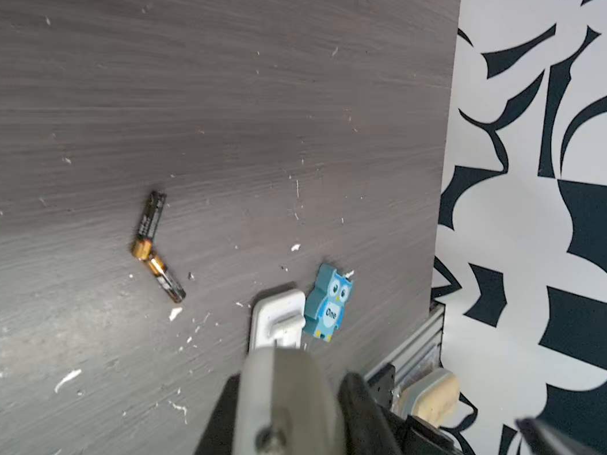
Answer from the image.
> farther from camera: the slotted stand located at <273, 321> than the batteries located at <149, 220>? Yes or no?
yes
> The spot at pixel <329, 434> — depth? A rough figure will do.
8 cm
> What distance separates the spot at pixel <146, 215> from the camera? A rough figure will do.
26 cm
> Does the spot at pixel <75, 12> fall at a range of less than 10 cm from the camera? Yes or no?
no
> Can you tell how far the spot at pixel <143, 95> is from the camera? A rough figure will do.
24 cm
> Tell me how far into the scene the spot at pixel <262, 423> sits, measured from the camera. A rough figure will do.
7 cm
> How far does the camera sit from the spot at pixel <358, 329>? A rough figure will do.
53 cm
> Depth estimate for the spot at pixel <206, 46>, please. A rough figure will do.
27 cm
